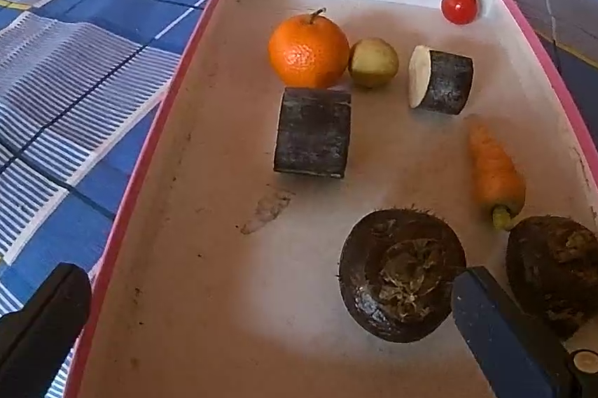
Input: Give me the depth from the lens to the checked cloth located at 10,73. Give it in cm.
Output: Roughly 23.4 centimetres.
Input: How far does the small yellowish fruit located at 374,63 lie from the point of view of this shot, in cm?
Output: Roughly 20.4 centimetres.
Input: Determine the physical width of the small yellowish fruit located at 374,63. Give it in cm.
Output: Roughly 2.5 centimetres.
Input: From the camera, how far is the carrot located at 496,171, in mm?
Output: Roughly 159 millimetres.
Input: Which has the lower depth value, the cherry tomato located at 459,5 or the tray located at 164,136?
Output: The tray.
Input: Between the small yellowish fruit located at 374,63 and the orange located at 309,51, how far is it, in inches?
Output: Roughly 1.4 inches.
